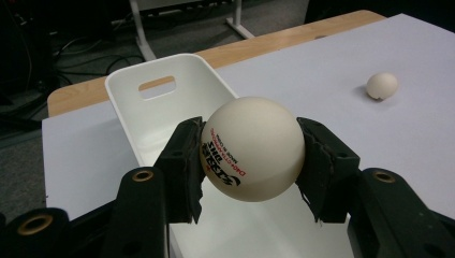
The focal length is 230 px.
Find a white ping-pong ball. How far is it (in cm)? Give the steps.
Pixel: (250, 147)
Opposite edges: (201, 149), (304, 149)
Span in the image = 304 - 201 = 103 px
Physical span ~ 3.9 cm
Distance from the camera = focal length * physical span / span in the image = 230 * 3.9 / 103 = 8.7 cm
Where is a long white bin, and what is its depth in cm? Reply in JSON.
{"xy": [161, 108], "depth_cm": 27.4}
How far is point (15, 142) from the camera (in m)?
1.085
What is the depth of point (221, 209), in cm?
23.0
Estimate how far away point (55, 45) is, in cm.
165.4
